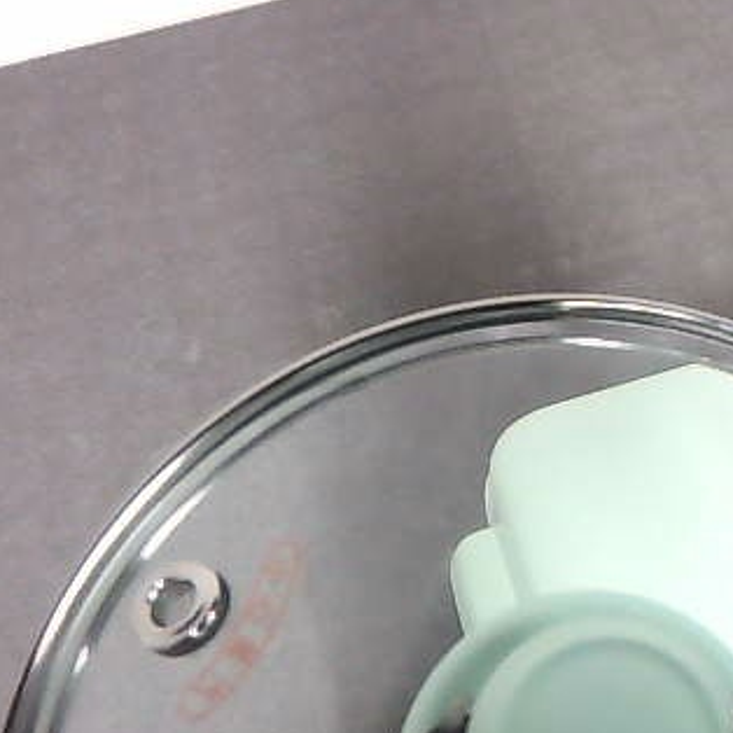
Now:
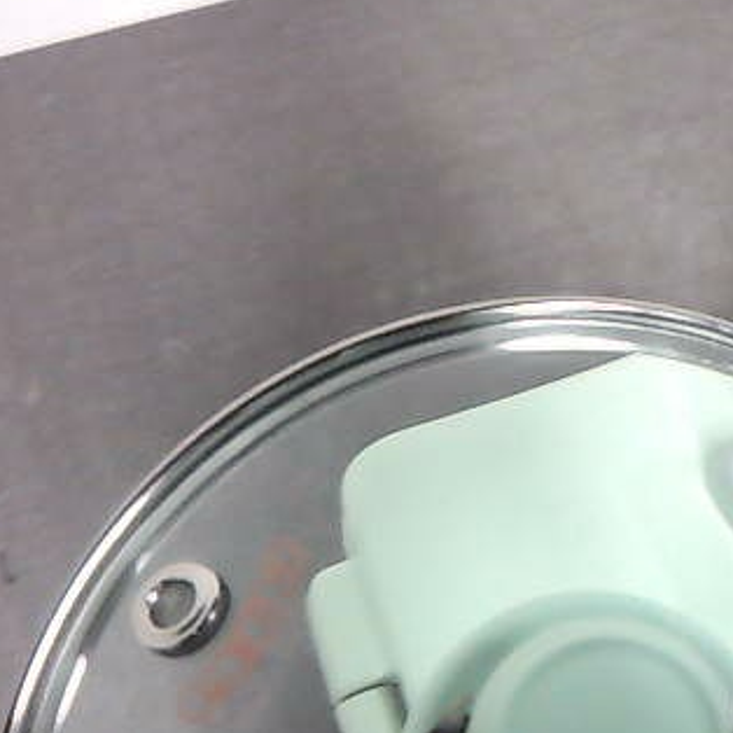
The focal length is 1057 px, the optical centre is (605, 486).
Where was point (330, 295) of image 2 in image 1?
[475, 268]
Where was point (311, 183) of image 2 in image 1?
[461, 156]
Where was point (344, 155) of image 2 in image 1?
[493, 129]
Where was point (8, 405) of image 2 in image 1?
[168, 363]
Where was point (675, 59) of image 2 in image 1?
out of view
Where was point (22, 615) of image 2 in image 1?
hidden
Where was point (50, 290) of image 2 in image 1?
[210, 254]
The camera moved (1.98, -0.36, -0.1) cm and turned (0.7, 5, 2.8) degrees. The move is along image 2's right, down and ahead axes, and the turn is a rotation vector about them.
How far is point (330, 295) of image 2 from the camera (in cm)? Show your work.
Same point in image 1: (475, 268)
Lens distortion: small
Corrected for the turn = (475, 268) rotated by (-0.7, -5, -2.8) degrees = (370, 287)
Shift in x = 370 - 330 = 40 px
Pixels from centre = 370 - 605 = -235 px
Depth = (focal length * move right - pixels from centre * move ahead) / shift = (1057 * 1.98 - (-235) * (-0.1)) / 40 = (2092.86 - 23.5) / 40 = 2069.36 / 40 = 51.7 cm
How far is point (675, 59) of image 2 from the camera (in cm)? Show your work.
Same point in image 1: out of view, so can't triangulate
Estimated depth: about 59.9 cm
